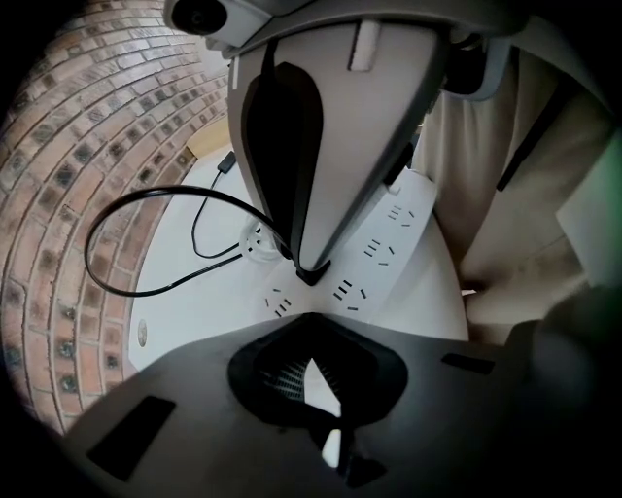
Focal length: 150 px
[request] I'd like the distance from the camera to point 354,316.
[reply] 10 centimetres
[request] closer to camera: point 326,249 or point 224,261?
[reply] point 326,249
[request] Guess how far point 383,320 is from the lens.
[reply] 12 centimetres
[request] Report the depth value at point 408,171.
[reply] 14 centimetres
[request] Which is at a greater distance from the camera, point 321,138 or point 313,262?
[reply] point 313,262
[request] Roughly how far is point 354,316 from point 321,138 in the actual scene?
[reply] 11 centimetres
